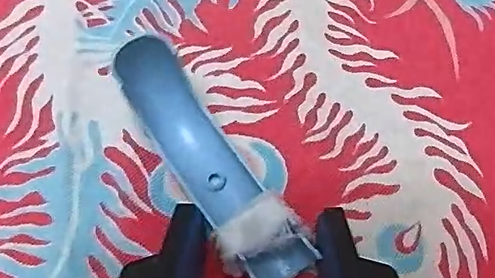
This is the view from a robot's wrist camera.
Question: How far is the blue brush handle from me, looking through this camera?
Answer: About 126 millimeters

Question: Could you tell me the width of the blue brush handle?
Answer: About 15 millimeters

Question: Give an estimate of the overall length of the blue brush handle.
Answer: About 53 millimeters

